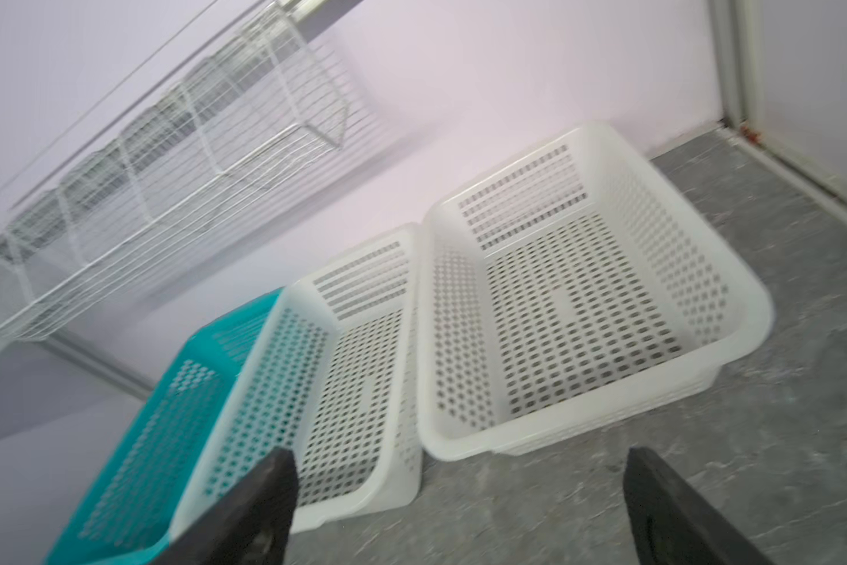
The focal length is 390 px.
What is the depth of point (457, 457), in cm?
28.2
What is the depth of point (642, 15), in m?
0.483
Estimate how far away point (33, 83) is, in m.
0.493
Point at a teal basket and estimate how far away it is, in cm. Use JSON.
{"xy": [115, 535], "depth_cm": 51.7}
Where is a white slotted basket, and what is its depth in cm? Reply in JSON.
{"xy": [589, 300], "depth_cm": 42.9}
